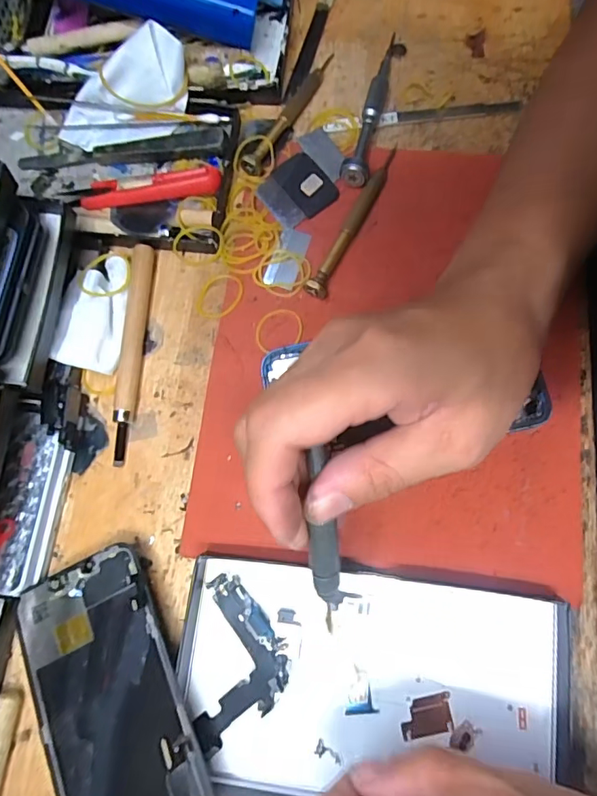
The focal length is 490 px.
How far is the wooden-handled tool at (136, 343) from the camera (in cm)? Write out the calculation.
Edge pixels: (145, 244), (116, 467)
Physical span across the view ≈ 12.9 cm
Span in pixels = √((145 − 116)² + (467 − 244)²) = 225 px
Distance = focal length × physical span ÷ span in pixels = 490 × 12.9 ÷ 225 = 28.1 cm
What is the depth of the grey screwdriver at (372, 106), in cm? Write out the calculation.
Edge pixels: (395, 36), (356, 188)
Physical span across the view ≈ 9.9 cm
Span in pixels = √((395 − 356)² + (188 − 36)²) = 157 px
Distance = focal length × physical span ÷ span in pixels = 490 × 9.9 ÷ 157 = 30.9 cm
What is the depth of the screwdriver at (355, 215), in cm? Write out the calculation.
Edge pixels: (390, 151), (311, 296)
Physical span across the view ≈ 9.8 cm
Span in pixels = √((390 − 311)² + (296 − 151)²) = 165 px
Distance = focal length × physical span ÷ span in pixels = 490 × 9.8 ÷ 165 = 29.1 cm
